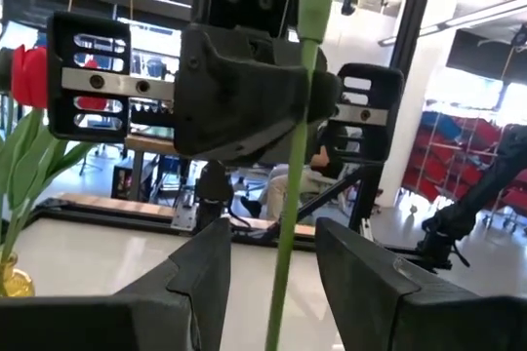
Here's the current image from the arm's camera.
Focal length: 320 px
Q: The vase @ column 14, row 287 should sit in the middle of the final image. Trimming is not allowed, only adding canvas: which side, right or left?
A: left
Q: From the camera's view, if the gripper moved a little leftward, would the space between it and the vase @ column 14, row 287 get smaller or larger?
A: smaller
